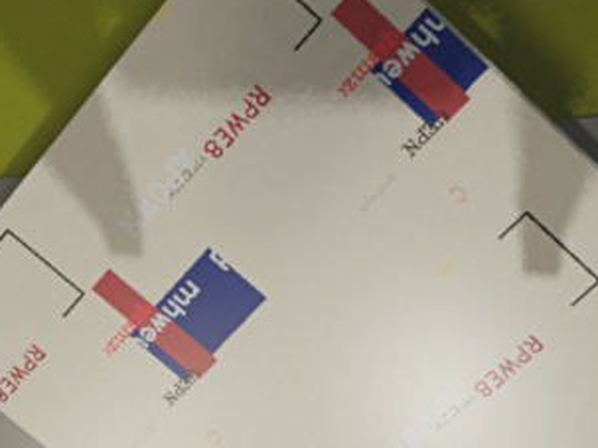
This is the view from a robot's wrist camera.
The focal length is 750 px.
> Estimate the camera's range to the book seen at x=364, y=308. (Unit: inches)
~7.2 in
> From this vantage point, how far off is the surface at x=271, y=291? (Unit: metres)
~0.183 m
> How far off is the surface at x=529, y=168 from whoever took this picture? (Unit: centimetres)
~17.1 cm
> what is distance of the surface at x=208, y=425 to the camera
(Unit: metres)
~0.194 m
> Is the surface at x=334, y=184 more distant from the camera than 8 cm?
yes
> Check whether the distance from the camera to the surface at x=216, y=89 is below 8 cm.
no
